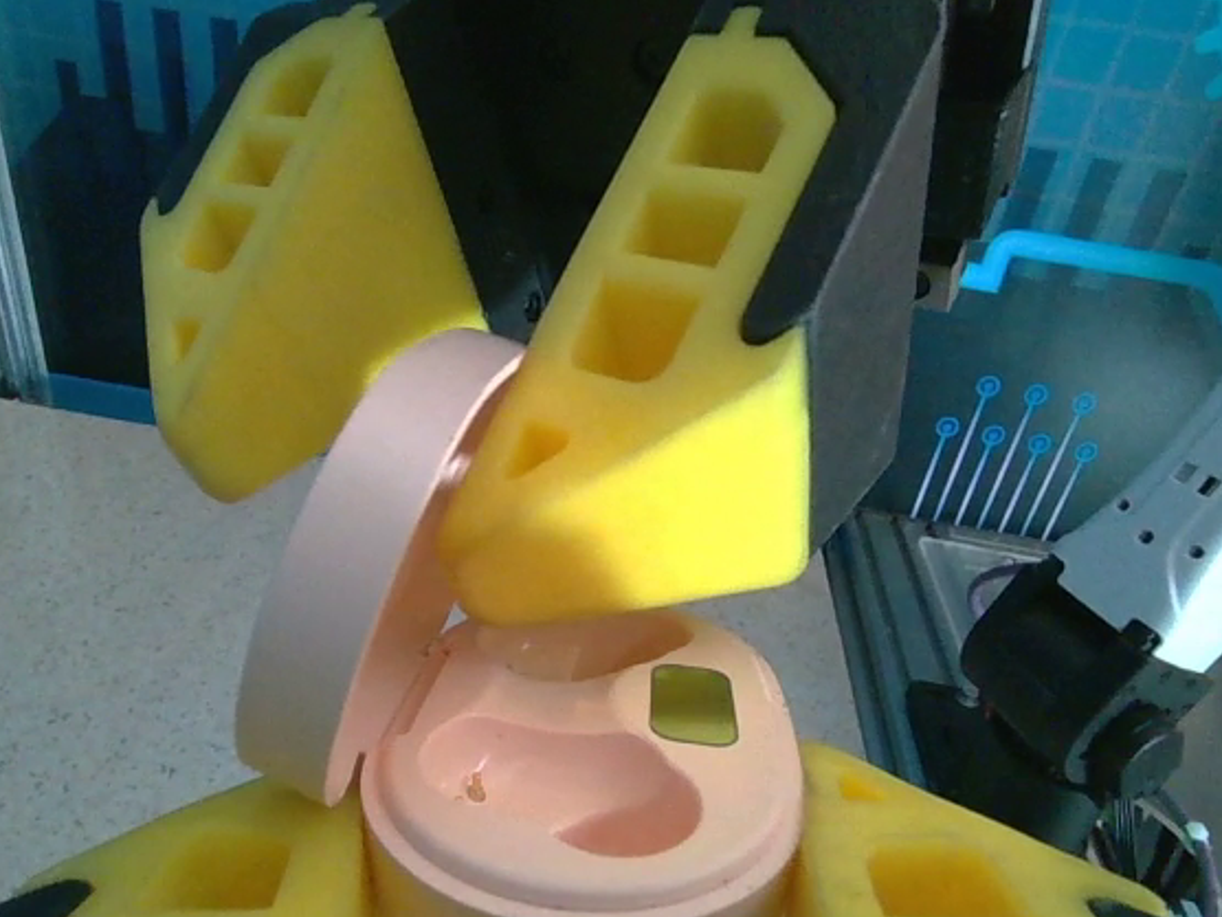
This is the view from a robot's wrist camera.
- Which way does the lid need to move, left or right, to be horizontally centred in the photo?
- right
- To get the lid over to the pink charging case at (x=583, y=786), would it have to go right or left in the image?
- right
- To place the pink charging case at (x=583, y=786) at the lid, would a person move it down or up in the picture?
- up
